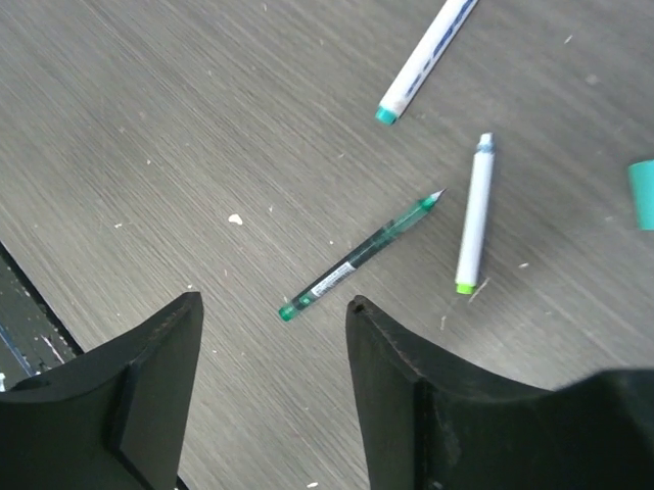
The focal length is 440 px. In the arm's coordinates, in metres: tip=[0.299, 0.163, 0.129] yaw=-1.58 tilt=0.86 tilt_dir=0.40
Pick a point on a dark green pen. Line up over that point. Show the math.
Dark green pen: at (361, 257)
Going straight down, the gripper lands at: (356, 263)
Offset right in the picture ≈ 0.003 m
Offset up in the picture ≈ 0.003 m
Picture right, in the arm's axes = (cos(yaw), sin(yaw)) = (cos(-1.58), sin(-1.58)) = (-0.009, -1.000)
Picture up, in the arm's axes = (-sin(yaw), cos(yaw)) = (1.000, -0.009)
Move = offset right × picture right + offset up × picture up = 0.003 × (-0.009, -1.000) + 0.003 × (1.000, -0.009) = (0.003, -0.003) m
Goal = tip + move = (0.299, 0.163) + (0.003, -0.003) = (0.302, 0.160) m
Length of the move = √(0.003² + (-0.003)²) = 0.004 m
Lined up before the move (within 0.02 m)? 0.004 < 0.02, so yes
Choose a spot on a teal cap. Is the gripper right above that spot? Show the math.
Teal cap: at (650, 194)
Going straight down, the gripper lands at: (356, 263)
Offset right in the picture ≈ 0.132 m
Offset up in the picture ≈ 0.038 m
Picture right, in the arm's axes = (cos(yaw), sin(yaw)) = (cos(-1.58), sin(-1.58)) = (-0.009, -1.000)
Picture up, in the arm's axes = (-sin(yaw), cos(yaw)) = (1.000, -0.009)
Move = offset right × picture right + offset up × picture up = 0.132 × (-0.009, -1.000) + 0.038 × (1.000, -0.009) = (0.037, -0.132) m
Goal = tip + move = (0.299, 0.163) + (0.037, -0.132) = (0.336, 0.031) m
Length of the move = √(0.037² + (-0.132)²) = 0.137 m
Lined up (within 0.02 m)? 0.137 ≥ 0.02, so no
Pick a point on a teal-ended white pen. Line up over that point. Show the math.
Teal-ended white pen: at (424, 56)
Going straight down, the gripper lands at: (356, 263)
Offset right in the picture ≈ 0.035 m
Offset up in the picture ≈ 0.108 m
Picture right, in the arm's axes = (cos(yaw), sin(yaw)) = (cos(-1.58), sin(-1.58)) = (-0.009, -1.000)
Picture up, in the arm's axes = (-sin(yaw), cos(yaw)) = (1.000, -0.009)
Move = offset right × picture right + offset up × picture up = 0.035 × (-0.009, -1.000) + 0.108 × (1.000, -0.009) = (0.108, -0.036) m
Goal = tip + move = (0.299, 0.163) + (0.108, -0.036) = (0.407, 0.127) m
Length of the move = √(0.108² + (-0.036)²) = 0.114 m
Lined up before the move (within 0.02 m)? 0.114 ≥ 0.02, so no
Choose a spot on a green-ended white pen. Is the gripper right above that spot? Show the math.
Green-ended white pen: at (473, 214)
Going straight down, the gripper lands at: (356, 263)
Offset right in the picture ≈ 0.061 m
Offset up in the picture ≈ 0.028 m
Picture right, in the arm's axes = (cos(yaw), sin(yaw)) = (cos(-1.58), sin(-1.58)) = (-0.009, -1.000)
Picture up, in the arm's axes = (-sin(yaw), cos(yaw)) = (1.000, -0.009)
Move = offset right × picture right + offset up × picture up = 0.061 × (-0.009, -1.000) + 0.028 × (1.000, -0.009) = (0.027, -0.061) m
Goal = tip + move = (0.299, 0.163) + (0.027, -0.061) = (0.326, 0.102) m
Length of the move = √(0.027² + (-0.061)²) = 0.067 m
Lined up (within 0.02 m)? 0.067 ≥ 0.02, so no
